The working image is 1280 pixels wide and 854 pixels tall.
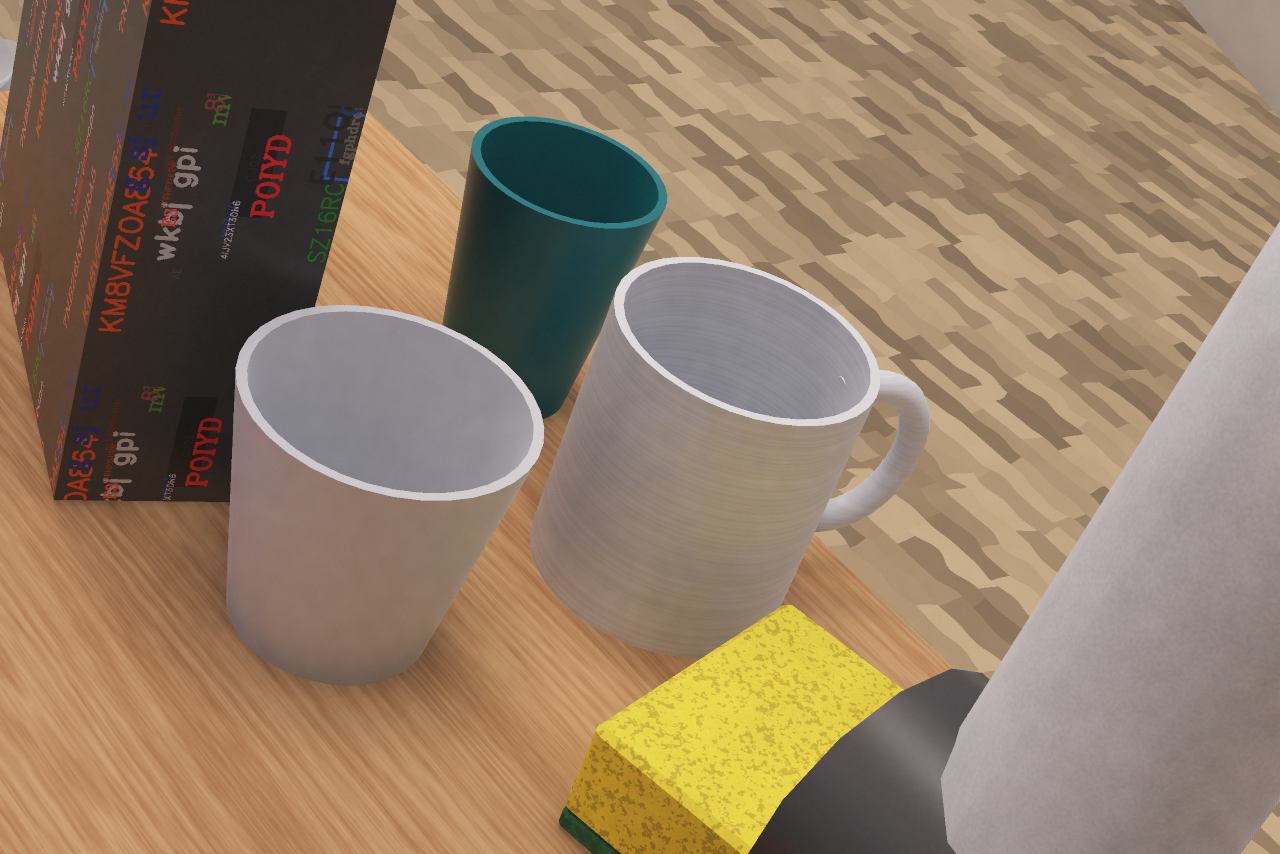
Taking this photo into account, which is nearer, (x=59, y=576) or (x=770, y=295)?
(x=59, y=576)

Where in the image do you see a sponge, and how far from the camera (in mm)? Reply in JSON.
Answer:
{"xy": [721, 742], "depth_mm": 570}

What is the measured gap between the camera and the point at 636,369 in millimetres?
611

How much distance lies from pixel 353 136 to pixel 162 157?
0.051 metres

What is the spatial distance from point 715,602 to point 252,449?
156 mm

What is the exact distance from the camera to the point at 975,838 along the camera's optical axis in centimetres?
41.5

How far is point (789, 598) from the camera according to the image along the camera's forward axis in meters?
0.692

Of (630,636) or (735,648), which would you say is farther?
(630,636)

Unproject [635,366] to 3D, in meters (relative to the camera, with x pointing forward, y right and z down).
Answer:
(0.611, -0.001, -0.017)

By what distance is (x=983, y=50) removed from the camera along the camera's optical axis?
3.666 m

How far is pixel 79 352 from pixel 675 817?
208mm

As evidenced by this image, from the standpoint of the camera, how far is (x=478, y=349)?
0.608m

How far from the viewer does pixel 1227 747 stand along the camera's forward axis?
38.7 centimetres

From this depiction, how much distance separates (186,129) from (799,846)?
0.830 ft

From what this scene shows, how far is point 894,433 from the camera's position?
102.63 inches

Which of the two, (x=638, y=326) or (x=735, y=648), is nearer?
(x=735, y=648)

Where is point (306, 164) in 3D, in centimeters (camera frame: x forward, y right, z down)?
(57.8, -8.9, -7.0)

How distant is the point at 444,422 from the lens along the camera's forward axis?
0.618 m
